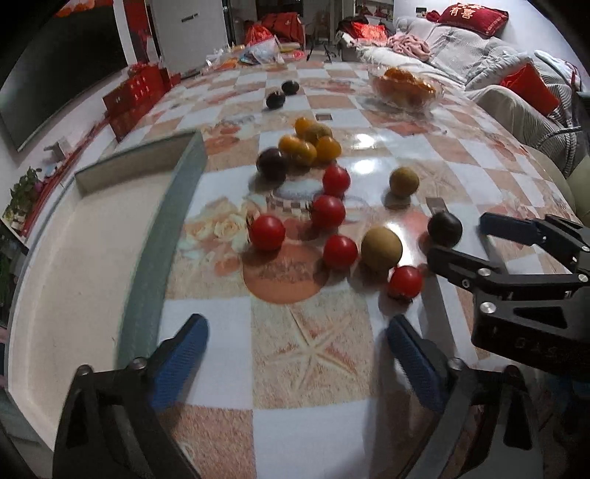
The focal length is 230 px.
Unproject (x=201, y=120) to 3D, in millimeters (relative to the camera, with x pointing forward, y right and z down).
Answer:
(269, -139, -190)

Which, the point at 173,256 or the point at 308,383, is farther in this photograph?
the point at 173,256

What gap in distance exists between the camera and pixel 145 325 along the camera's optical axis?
98 millimetres

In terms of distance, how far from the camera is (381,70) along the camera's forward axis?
27.6cm

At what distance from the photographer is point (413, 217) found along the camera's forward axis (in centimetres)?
15.5

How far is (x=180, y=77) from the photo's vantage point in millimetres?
2054

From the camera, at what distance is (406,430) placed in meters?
0.08

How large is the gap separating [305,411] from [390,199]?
15.7 centimetres

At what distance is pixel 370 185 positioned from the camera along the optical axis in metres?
0.17

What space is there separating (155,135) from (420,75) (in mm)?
658

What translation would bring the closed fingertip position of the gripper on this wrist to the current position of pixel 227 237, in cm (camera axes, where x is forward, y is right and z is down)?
(2.1, -4.8, -4.5)

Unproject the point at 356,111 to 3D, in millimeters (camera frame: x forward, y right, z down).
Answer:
(257, 79, -189)

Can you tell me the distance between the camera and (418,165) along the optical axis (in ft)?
0.62

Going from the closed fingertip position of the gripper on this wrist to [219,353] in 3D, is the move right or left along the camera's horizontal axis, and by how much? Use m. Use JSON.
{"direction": "left", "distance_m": 0.042}

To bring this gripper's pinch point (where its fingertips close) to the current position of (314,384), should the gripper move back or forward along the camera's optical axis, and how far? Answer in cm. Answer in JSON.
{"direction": "back", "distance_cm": 3.1}

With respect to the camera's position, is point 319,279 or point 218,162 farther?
point 218,162

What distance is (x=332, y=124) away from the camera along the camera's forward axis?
23.4cm

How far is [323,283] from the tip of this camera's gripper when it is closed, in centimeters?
2.2

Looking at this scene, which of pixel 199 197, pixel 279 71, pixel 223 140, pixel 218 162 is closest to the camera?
pixel 199 197

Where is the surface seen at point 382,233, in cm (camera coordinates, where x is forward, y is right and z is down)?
(12.1, 4.8, -1.0)

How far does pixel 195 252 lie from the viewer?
0.478 ft

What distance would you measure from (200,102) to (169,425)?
451 millimetres

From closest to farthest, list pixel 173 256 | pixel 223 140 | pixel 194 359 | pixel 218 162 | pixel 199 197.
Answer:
pixel 194 359
pixel 173 256
pixel 199 197
pixel 218 162
pixel 223 140

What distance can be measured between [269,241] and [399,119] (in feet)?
0.85

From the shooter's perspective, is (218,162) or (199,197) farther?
(218,162)

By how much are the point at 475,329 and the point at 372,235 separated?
2.90 inches

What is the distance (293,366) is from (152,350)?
0.08 metres
